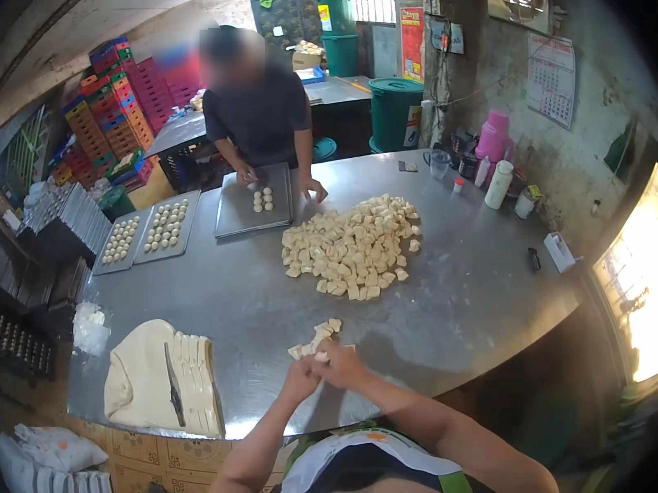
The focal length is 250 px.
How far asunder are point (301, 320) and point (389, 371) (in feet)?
1.056

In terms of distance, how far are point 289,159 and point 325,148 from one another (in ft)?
2.639

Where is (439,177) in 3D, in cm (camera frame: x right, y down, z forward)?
(58.0, -35.8, 119.7)

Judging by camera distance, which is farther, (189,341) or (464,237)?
(464,237)

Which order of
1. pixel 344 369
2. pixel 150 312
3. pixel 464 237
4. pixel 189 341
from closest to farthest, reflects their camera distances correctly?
pixel 344 369
pixel 189 341
pixel 150 312
pixel 464 237

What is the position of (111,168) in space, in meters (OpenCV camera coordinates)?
(-3.748, -1.416, 3.019)

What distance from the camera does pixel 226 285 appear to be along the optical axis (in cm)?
88.8

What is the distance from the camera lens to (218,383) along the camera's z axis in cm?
65.2

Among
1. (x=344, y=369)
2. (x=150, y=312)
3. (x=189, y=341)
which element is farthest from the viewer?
(x=150, y=312)

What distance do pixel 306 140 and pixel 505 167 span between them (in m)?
0.931

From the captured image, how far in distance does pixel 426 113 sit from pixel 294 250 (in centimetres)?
118.9

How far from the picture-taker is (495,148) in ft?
3.184

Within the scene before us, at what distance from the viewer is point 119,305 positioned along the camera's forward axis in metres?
0.819

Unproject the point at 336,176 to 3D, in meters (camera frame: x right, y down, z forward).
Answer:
(0.038, -0.348, 1.218)

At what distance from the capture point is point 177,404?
55.2 centimetres

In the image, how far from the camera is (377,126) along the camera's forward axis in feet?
5.758

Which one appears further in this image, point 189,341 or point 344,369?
point 189,341

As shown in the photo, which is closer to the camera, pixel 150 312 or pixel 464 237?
pixel 150 312

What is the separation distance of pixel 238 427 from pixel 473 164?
1.497m

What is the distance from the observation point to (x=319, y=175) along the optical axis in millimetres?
1208

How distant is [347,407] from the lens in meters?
0.595

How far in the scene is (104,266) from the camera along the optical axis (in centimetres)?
96.2

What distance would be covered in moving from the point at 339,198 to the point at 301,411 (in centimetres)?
87.2
